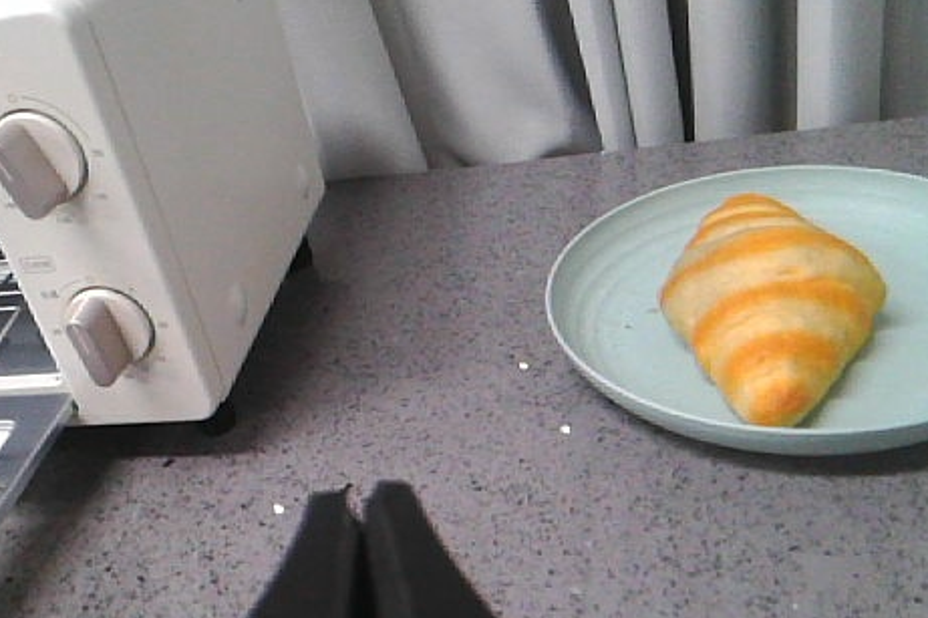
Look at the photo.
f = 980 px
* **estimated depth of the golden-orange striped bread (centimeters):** 38
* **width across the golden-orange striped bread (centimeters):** 8
